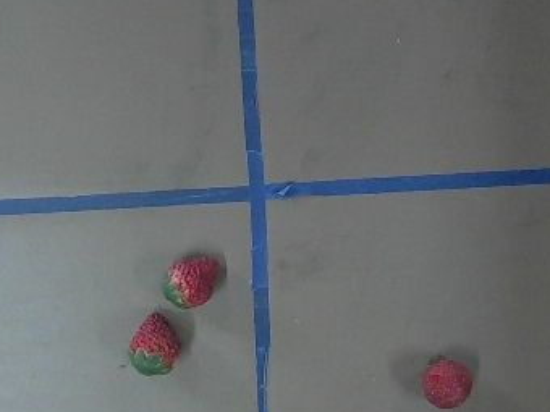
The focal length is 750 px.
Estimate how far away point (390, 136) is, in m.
0.477
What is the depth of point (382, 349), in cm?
49.5
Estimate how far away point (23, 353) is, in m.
0.490
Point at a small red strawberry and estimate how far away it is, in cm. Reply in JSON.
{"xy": [156, 341], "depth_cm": 46.4}
